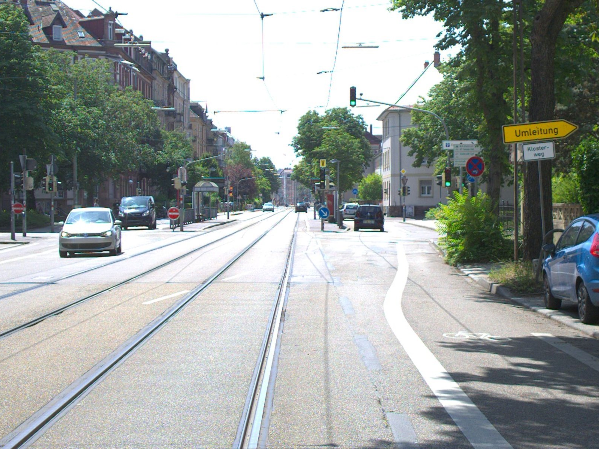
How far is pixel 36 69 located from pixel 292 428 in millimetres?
72123

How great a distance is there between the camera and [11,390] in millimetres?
10161

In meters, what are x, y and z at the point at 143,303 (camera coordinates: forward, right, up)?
(18.71, -2.27, -1.14)

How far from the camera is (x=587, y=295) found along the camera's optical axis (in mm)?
17565

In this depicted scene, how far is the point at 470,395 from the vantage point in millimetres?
10189

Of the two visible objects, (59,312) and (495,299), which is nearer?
(59,312)

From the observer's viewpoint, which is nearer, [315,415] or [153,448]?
[153,448]

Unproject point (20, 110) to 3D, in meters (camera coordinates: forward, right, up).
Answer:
(75.39, -16.43, 6.66)

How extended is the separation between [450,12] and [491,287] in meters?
15.0

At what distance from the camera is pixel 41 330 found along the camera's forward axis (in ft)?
48.8

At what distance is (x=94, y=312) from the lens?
56.8 feet

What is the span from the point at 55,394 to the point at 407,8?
2939 cm

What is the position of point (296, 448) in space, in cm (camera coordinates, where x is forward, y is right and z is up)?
(789, -2, -137)

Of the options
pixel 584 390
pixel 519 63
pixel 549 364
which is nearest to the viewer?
pixel 584 390

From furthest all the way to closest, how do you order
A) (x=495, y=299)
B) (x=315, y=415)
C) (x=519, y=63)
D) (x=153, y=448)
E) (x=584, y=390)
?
(x=519, y=63)
(x=495, y=299)
(x=584, y=390)
(x=315, y=415)
(x=153, y=448)

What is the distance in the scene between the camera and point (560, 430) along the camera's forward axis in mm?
8881

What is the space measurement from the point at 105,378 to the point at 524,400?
3.50 meters

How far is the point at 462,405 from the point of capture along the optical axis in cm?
975

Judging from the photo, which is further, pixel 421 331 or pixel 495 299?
pixel 495 299

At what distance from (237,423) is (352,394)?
1.63 meters

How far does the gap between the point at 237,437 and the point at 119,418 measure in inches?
39.2

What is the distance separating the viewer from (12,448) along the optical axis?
7885 mm

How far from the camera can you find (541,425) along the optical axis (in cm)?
901
